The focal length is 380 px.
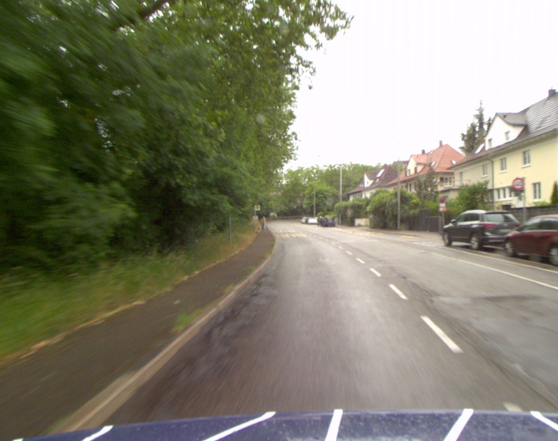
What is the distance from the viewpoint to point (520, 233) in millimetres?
11363

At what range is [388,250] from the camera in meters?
16.7

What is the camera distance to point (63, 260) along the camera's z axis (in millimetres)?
8674

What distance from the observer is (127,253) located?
11484 mm

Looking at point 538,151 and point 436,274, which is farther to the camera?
point 538,151

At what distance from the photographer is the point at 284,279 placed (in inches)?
419

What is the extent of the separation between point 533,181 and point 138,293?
3107 centimetres

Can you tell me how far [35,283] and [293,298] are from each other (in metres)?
4.95

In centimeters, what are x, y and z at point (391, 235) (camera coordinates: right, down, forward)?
(851, 116, 2749)

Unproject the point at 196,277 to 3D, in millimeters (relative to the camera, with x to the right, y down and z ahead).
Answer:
(-2073, 1519, 10780)

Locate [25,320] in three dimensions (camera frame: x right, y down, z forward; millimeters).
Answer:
(-3318, 1345, 5815)

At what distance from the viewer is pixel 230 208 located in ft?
37.7

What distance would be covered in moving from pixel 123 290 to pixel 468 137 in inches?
2888

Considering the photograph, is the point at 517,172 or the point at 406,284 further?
the point at 517,172

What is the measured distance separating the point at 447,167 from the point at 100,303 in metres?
51.1

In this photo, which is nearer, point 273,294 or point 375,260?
point 273,294

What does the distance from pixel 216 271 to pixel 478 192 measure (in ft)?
105

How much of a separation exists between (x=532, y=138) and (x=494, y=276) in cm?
2482

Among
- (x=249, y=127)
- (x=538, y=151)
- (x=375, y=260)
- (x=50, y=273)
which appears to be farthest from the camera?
(x=538, y=151)

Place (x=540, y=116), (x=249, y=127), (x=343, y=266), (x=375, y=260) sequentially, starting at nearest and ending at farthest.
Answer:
(x=343, y=266), (x=375, y=260), (x=249, y=127), (x=540, y=116)

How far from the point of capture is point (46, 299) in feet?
25.0

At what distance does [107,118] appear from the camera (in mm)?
6812

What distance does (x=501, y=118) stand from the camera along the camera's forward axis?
33801 mm
